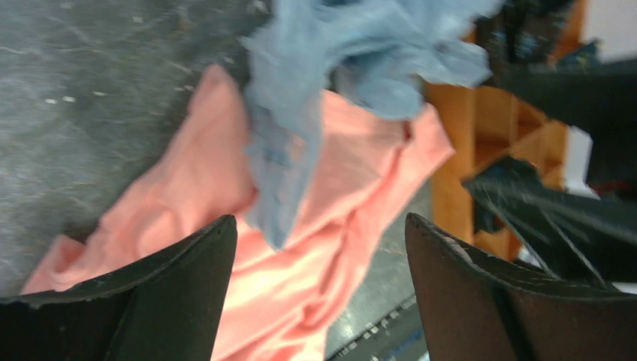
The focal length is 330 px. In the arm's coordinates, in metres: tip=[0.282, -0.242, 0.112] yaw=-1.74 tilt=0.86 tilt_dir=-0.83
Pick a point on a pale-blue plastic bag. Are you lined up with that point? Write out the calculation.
Pale-blue plastic bag: at (385, 41)
Spot straight below the gripper: (289, 207)
Error right in the image ≈ 0.057 m
Error up in the image ≈ 0.086 m
Image right, in the arm's axes = (cos(yaw), sin(yaw)) = (cos(-1.74), sin(-1.74)) = (-0.168, -0.986)
Image up, in the arm's axes = (-sin(yaw), cos(yaw)) = (0.986, -0.168)
Move = error right * image right + error up * image up = 0.057 * (-0.168, -0.986) + 0.086 * (0.986, -0.168) = (0.075, -0.071) m
Goal = tip + move = (0.282, -0.242) + (0.075, -0.071) = (0.357, -0.313) m
Distance to move = sqrt(0.075^2 + (-0.071)^2) = 0.103 m
Lined up (within 0.02 m)? 0.103 >= 0.02, so no
